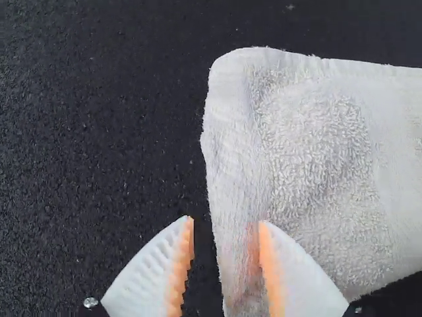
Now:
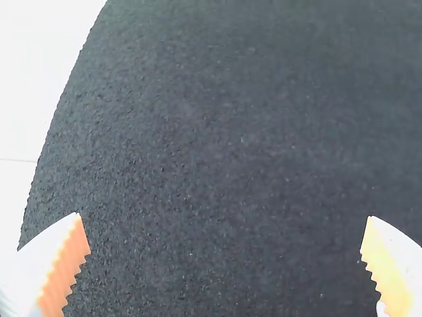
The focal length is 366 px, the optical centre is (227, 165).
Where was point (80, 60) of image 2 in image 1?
out of view
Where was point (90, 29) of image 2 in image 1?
out of view
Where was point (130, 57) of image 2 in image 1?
out of view
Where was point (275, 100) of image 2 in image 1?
out of view
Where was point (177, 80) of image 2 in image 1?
out of view
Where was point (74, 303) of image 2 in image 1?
out of view
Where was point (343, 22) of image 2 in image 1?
out of view
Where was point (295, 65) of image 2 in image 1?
out of view
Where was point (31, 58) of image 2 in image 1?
out of view
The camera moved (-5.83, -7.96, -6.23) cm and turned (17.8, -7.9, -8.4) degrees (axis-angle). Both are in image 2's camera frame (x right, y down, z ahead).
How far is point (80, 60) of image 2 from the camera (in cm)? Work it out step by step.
Same point in image 1: out of view, so can't triangulate
Depth by eye ~ 32.8 cm
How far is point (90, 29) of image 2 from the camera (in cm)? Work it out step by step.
Same point in image 1: out of view, so can't triangulate
Depth by eye ~ 35.5 cm
